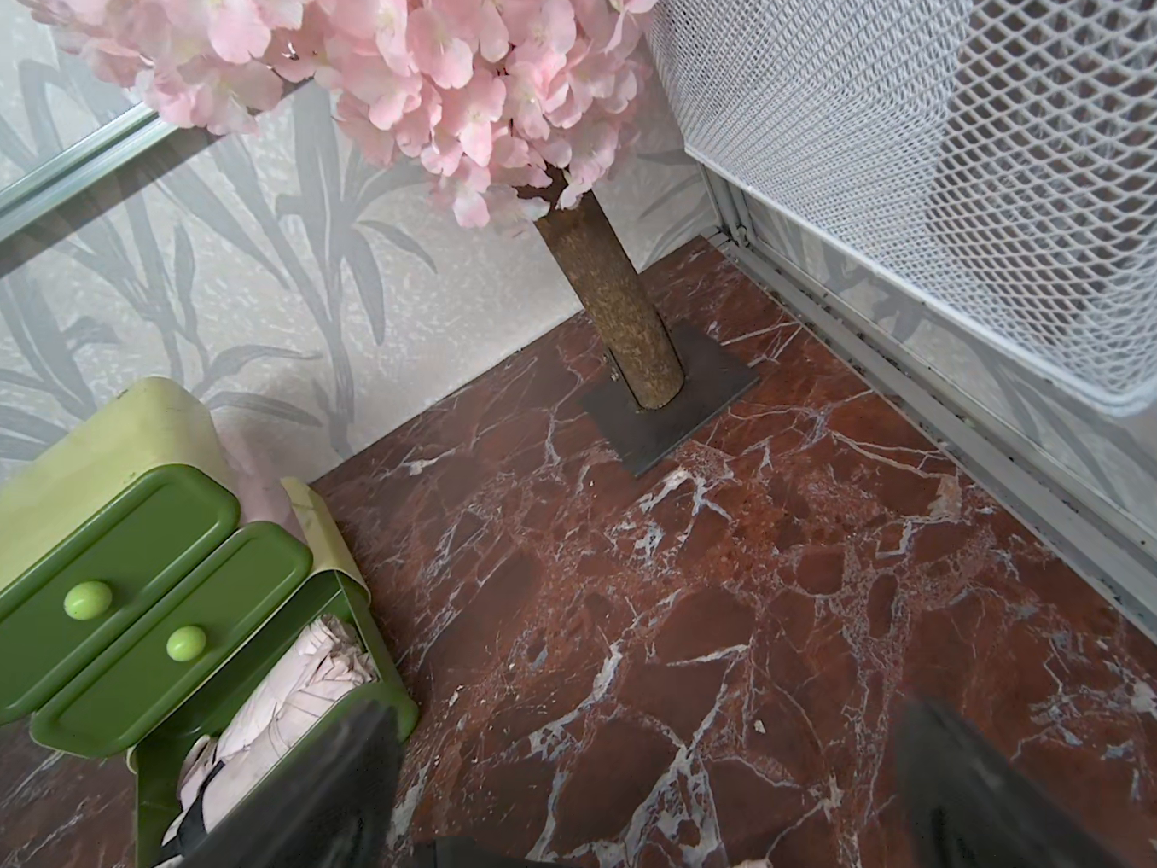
Camera stays still; the drawer located at (155, 663) moves. Right or left to be horizontally centred?
A. right
B. left
A.
Is the drawer located at (155, 663) over 1 inch across?
A. No
B. Yes
B.
